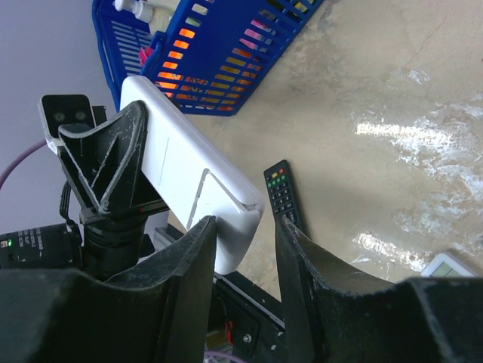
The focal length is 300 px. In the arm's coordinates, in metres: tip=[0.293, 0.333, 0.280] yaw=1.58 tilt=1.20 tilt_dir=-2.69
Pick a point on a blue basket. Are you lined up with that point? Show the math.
Blue basket: pixel (208, 62)
Going straight down, the gripper lands at: (244, 221)
Error right in the picture ≈ -0.212 m
Error up in the picture ≈ 0.222 m
Picture right, in the arm's axes = (cos(yaw), sin(yaw)) = (cos(1.58), sin(1.58)) = (-0.009, 1.000)
Picture up, in the arm's axes = (-sin(yaw), cos(yaw)) = (-1.000, -0.009)
Move = error right × picture right + error up × picture up = -0.212 × (-0.009, 1.000) + 0.222 × (-1.000, -0.009) = (-0.220, -0.214) m
New position = tip + move = (0.293, 0.333) + (-0.220, -0.214) = (0.073, 0.119) m
Distance to move = √((-0.220)² + (-0.214)²) = 0.307 m
Lined up (within 0.02 m)? 0.307 ≥ 0.02, so no
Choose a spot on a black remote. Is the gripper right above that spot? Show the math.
Black remote: pixel (279, 179)
Going straight down, the gripper lands at: (244, 221)
Error right in the picture ≈ -0.184 m, after correcting for the viewing angle (in raw pixels, the point is right of the landing spot)
Error up in the picture ≈ 0.066 m
Picture right, in the arm's axes = (cos(yaw), sin(yaw)) = (cos(1.58), sin(1.58)) = (-0.009, 1.000)
Picture up, in the arm's axes = (-sin(yaw), cos(yaw)) = (-1.000, -0.009)
Move = error right × picture right + error up × picture up = -0.184 × (-0.009, 1.000) + 0.066 × (-1.000, -0.009) = (-0.064, -0.185) m
New position = tip + move = (0.293, 0.333) + (-0.064, -0.185) = (0.229, 0.148) m
Distance to move = √((-0.064)² + (-0.185)²) = 0.196 m
Lined up (within 0.02 m)? 0.196 ≥ 0.02, so no
